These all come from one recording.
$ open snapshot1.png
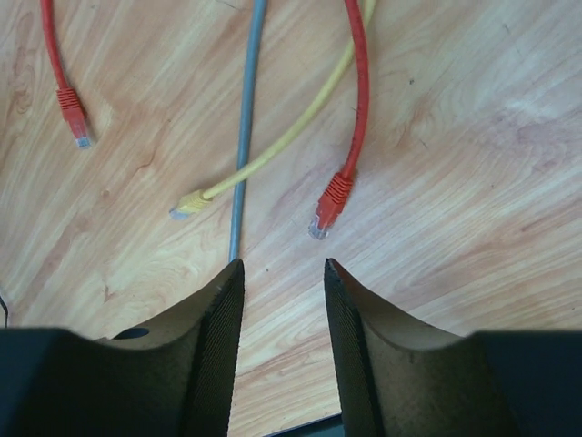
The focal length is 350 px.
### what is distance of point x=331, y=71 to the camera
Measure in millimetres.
About 185 mm.

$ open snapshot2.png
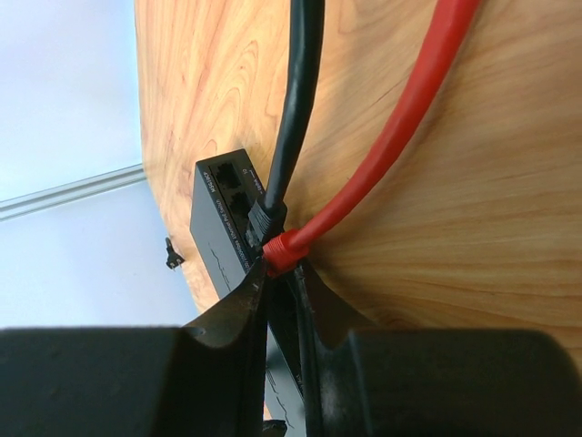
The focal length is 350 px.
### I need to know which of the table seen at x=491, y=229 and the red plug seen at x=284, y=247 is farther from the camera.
The red plug.

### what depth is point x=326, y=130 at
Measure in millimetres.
About 108 mm.

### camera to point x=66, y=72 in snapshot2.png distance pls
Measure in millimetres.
About 361 mm.

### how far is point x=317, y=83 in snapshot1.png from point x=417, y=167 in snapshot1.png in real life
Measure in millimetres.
About 70 mm.

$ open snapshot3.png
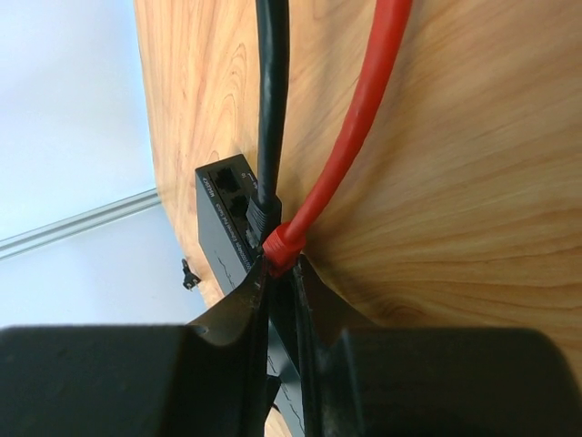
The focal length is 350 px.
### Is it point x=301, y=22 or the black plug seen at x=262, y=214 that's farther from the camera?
The black plug seen at x=262, y=214.

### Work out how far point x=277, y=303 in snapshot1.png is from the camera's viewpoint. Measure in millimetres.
About 264 mm.

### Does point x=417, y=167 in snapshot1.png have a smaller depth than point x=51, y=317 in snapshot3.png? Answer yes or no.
Yes.

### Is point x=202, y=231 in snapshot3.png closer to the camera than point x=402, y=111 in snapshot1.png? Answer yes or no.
No.

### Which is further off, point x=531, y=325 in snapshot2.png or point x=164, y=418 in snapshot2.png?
Point x=531, y=325 in snapshot2.png.

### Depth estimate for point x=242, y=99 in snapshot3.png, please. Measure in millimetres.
About 151 mm.

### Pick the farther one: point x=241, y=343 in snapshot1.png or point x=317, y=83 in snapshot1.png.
Point x=241, y=343 in snapshot1.png.

